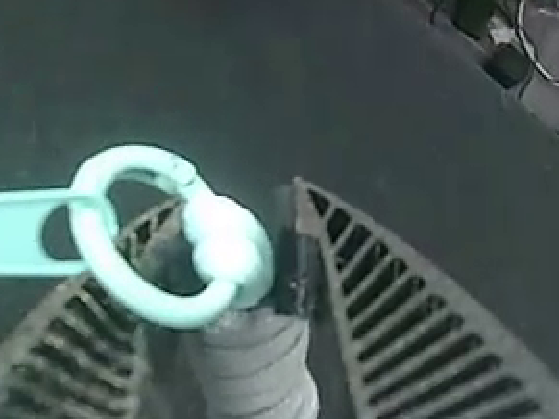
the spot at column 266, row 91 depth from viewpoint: 30.5 cm
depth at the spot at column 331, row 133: 30.9 cm
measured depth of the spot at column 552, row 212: 33.6 cm
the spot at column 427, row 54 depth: 34.0 cm
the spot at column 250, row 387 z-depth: 13.4 cm
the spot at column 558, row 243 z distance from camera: 33.2 cm
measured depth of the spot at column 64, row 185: 26.4 cm
